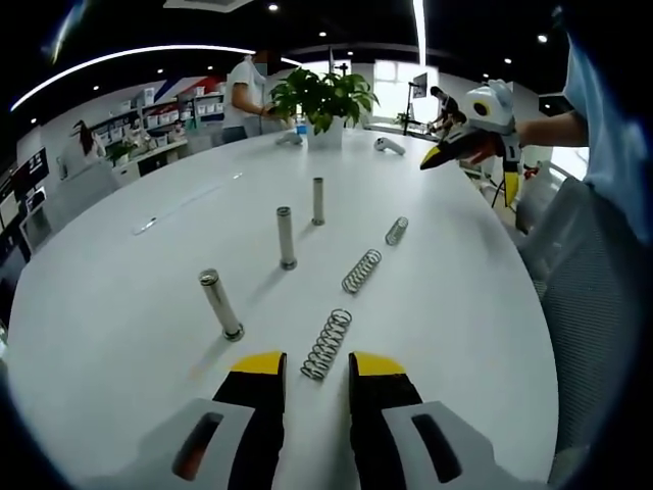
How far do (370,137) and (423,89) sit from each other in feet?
5.672

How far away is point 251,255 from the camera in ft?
0.713

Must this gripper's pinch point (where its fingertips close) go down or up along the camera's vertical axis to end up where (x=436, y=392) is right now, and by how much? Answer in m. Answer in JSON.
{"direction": "down", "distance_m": 0.032}

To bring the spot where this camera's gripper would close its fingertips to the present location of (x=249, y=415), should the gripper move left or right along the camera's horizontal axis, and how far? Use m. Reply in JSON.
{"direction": "left", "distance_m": 0.028}

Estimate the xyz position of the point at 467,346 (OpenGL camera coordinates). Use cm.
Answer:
(11.4, -7.2, -12.7)

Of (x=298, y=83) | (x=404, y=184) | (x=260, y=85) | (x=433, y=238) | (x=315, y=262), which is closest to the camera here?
(x=315, y=262)

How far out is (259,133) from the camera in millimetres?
1301

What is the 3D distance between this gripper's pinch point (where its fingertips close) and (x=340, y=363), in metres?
0.019

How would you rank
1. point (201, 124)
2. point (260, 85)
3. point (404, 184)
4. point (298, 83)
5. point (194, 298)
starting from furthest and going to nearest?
point (201, 124) > point (260, 85) > point (298, 83) > point (404, 184) > point (194, 298)

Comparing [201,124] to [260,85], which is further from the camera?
[201,124]

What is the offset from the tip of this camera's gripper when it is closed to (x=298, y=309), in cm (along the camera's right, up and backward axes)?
(-2.1, 1.5, -4.7)

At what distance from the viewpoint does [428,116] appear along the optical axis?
366.7 cm

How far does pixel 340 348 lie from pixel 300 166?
468 mm

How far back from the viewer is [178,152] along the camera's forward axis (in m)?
2.603

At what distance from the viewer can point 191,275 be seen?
190mm

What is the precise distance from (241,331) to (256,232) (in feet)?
0.464

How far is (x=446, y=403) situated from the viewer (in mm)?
95

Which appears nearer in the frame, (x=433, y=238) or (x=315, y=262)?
(x=315, y=262)

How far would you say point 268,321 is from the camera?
15.3 centimetres

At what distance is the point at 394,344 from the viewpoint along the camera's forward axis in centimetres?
13.7

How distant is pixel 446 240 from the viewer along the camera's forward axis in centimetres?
24.5

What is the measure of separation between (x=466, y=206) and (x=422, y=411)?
16.14 inches

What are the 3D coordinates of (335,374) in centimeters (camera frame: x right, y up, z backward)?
(0.9, -7.6, -12.1)

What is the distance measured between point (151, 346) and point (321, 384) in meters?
0.137

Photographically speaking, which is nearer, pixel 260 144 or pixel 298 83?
pixel 298 83

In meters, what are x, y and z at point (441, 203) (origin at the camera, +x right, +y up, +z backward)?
(0.219, 0.091, -0.343)

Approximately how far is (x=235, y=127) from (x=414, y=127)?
8.672 ft
